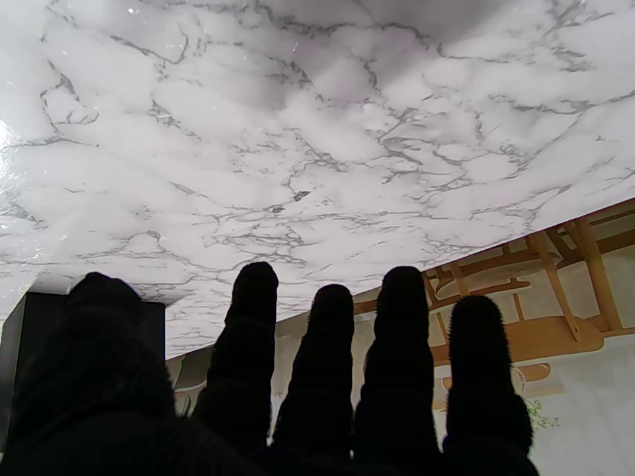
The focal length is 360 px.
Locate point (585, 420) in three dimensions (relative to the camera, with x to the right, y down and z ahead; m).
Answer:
(0.347, 0.236, 0.466)

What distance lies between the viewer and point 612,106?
0.227 metres

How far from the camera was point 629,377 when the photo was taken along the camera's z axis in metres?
0.466

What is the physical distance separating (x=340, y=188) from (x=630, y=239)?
0.506 m

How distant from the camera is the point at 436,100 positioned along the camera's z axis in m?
0.198

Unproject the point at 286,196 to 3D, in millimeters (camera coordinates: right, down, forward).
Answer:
(-23, -30, 263)

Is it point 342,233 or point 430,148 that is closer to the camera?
point 430,148

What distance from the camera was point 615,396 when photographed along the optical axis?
1.521 ft

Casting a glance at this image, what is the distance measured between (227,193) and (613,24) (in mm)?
222

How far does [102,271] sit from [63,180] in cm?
14.8

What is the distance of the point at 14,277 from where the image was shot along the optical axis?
31.1 centimetres

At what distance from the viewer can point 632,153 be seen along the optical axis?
283 mm

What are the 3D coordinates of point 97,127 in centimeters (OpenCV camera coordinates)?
(-10.8, -5.4, 17.5)

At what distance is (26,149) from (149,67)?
0.087 metres

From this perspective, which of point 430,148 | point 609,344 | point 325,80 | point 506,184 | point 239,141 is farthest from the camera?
point 609,344

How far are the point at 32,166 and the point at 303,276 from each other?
0.287m

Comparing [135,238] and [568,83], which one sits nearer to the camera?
[568,83]

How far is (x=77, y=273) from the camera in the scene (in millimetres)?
326

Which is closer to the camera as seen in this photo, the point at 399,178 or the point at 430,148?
the point at 430,148

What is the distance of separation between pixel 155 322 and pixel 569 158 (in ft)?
1.466

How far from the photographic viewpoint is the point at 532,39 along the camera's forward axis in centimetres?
17.3

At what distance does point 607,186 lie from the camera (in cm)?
33.1

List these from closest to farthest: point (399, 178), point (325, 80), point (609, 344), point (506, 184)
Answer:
point (325, 80), point (399, 178), point (506, 184), point (609, 344)
